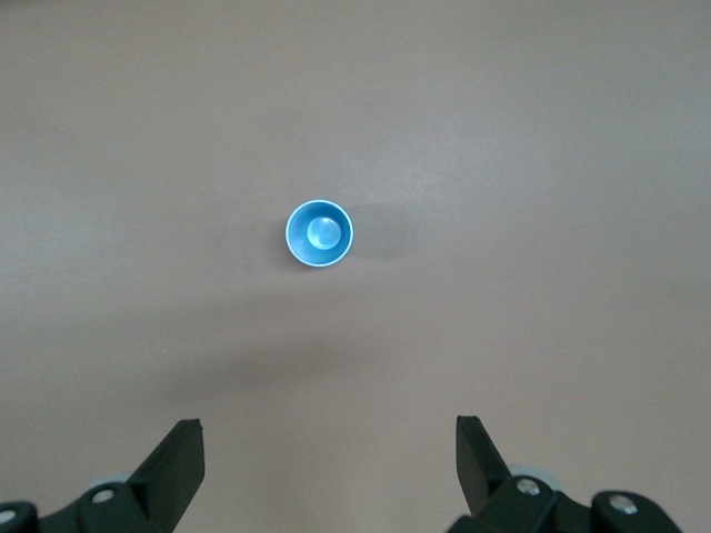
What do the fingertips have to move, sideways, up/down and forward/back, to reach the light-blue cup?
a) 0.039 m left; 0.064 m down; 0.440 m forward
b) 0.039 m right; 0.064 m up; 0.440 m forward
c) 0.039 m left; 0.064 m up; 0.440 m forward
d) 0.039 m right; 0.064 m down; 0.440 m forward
c

